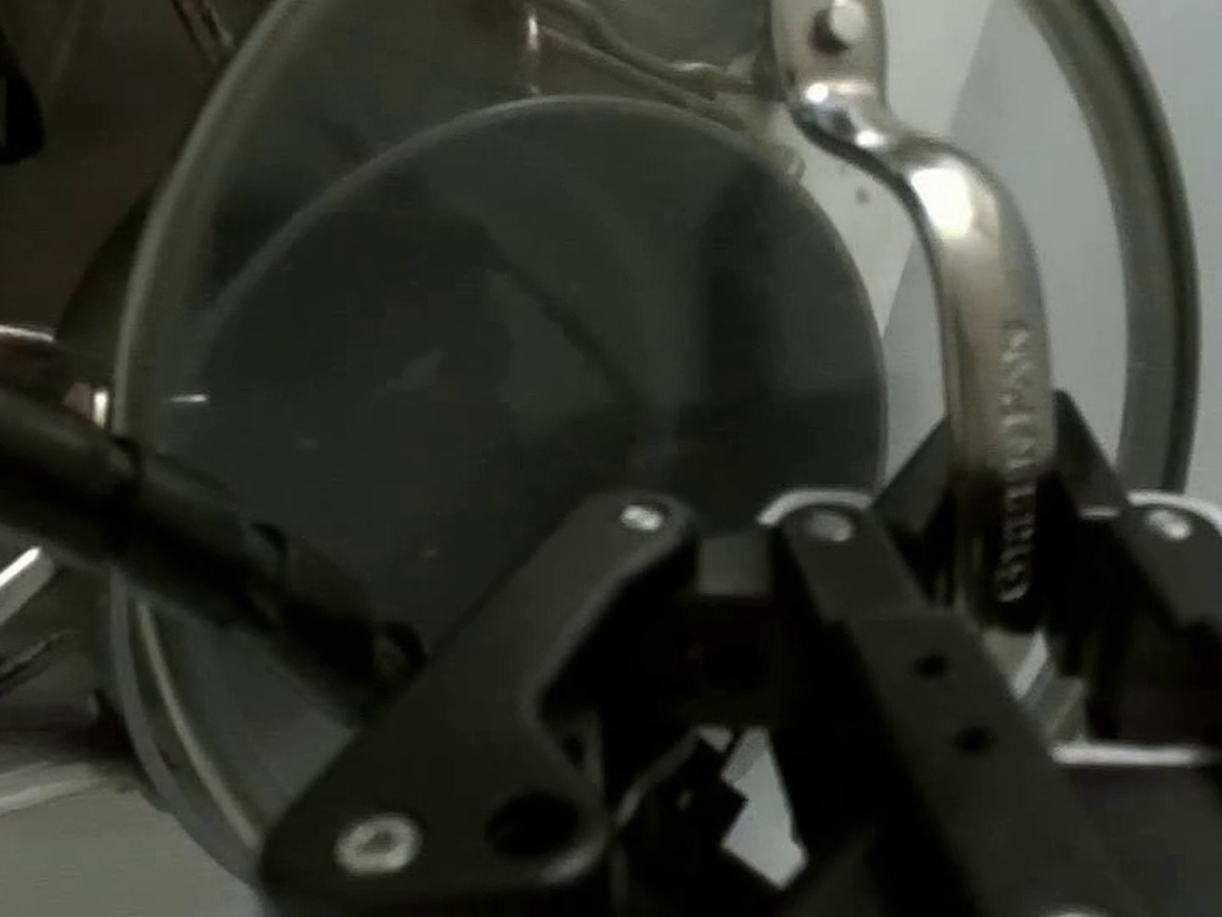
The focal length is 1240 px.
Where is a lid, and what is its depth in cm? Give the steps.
Location: (523, 286)
Opposite edges: (130, 287), (1143, 78)
Apparent size = sqrt((1143 - 130)^2 + (287 - 78)^2) = 1034 px
Real size: about 13.4 cm
Distance from the camera = focal length * real size / apparent size = 1240 * 13.4 / 1034 = 16.1 cm
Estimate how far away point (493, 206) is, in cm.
15.2
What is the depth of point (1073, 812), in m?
0.077
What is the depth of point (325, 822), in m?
0.085
